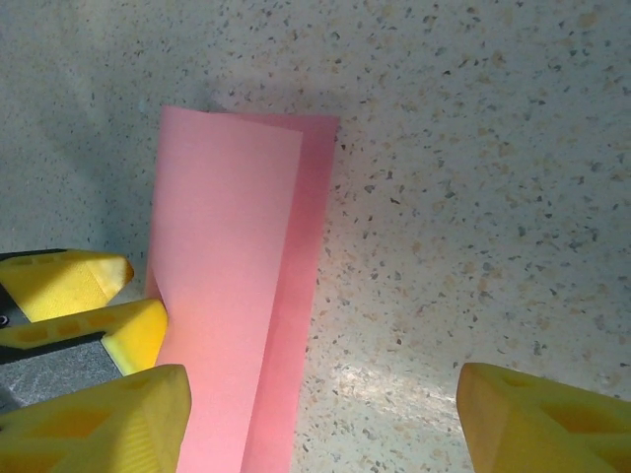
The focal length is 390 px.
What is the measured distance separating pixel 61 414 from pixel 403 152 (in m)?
0.13

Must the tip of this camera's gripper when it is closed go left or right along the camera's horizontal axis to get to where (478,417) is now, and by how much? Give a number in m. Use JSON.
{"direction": "right", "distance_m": 0.034}

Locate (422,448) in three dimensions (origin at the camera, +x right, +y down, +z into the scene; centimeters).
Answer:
(4.1, 8.0, 14.8)

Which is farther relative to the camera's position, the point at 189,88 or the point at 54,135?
the point at 54,135

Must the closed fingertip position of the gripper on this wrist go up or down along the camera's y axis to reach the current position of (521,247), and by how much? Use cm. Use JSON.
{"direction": "up", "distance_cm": 3.2}

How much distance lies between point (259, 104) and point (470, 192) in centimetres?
10.8

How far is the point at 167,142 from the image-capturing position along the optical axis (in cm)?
17.5

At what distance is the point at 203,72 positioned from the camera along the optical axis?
206 mm

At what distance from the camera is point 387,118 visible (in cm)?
14.8

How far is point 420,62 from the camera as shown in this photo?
0.457ft

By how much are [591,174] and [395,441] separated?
0.12 meters

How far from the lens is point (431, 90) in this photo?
13.8cm

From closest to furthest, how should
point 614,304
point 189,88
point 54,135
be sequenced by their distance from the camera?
point 614,304 < point 189,88 < point 54,135

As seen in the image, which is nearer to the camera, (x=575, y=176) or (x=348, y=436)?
(x=575, y=176)

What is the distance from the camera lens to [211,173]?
0.17 m

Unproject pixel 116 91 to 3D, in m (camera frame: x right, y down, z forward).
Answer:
(-0.135, -0.100, 0.257)

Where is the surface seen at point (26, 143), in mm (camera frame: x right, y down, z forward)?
(-268, -89, 351)

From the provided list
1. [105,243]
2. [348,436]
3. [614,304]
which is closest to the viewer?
[614,304]

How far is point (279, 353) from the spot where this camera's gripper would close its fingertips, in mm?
97

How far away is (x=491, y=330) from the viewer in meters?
0.13

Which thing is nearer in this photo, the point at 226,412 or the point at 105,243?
the point at 226,412

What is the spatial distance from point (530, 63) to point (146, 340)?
0.18m

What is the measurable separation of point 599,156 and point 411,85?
65 millimetres

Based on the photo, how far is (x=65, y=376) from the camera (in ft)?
0.46

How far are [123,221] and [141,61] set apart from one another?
10.3cm

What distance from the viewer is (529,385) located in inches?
3.01

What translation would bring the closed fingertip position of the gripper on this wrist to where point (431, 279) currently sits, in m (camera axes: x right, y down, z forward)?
(0.041, -0.020, 0.049)
